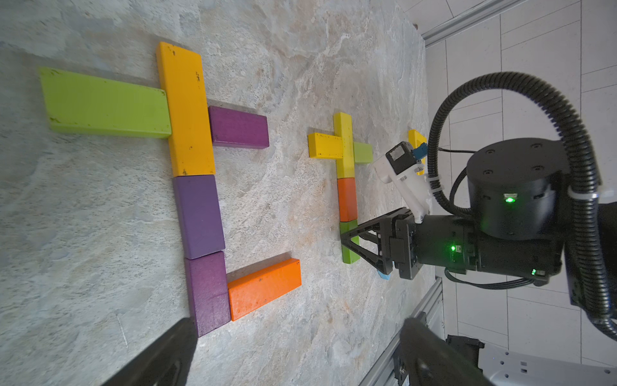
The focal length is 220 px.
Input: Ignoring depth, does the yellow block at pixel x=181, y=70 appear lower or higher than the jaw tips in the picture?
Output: Higher
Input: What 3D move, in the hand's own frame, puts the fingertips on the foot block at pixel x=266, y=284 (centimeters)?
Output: 3.2 centimeters to the left, 7.5 centimeters down, 9.3 centimeters forward
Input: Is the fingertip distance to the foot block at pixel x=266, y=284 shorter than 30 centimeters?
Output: Yep
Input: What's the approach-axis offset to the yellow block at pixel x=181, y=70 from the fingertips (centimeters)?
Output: 12.2 centimeters
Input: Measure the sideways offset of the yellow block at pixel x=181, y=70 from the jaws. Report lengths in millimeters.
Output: 88 millimeters to the left
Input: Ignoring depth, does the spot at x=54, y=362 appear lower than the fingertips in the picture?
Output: Yep
